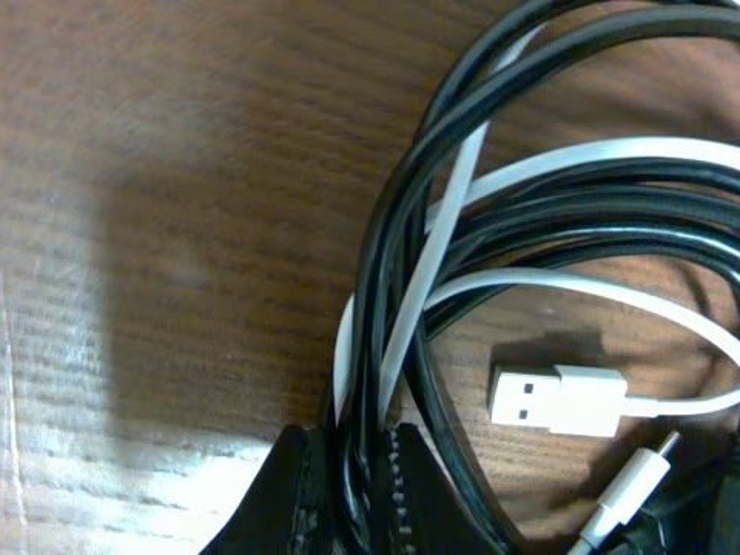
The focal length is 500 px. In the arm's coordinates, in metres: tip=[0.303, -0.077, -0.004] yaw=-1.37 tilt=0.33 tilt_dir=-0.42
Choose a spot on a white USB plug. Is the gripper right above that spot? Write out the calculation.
White USB plug: at (560, 398)
Where the gripper would land: (349, 454)
Gap right in the image: about 0.046 m
Gap up in the image: about 0.007 m
Image right, in the arm's axes = (cos(yaw), sin(yaw)) = (cos(-1.37), sin(-1.37)) = (0.199, -0.980)
Image up, in the arm's axes = (-sin(yaw), cos(yaw)) = (0.980, 0.199)
Move = gap right * image right + gap up * image up = 0.046 * (0.199, -0.980) + 0.007 * (0.980, 0.199) = (0.016, -0.044) m
New position = tip + move = (0.303, -0.077) + (0.016, -0.044) = (0.319, -0.121) m
Length of the move = sqrt(0.016^2 + (-0.044)^2) = 0.047 m
Lined up (within 0.02 m)? 0.047 >= 0.02, so no
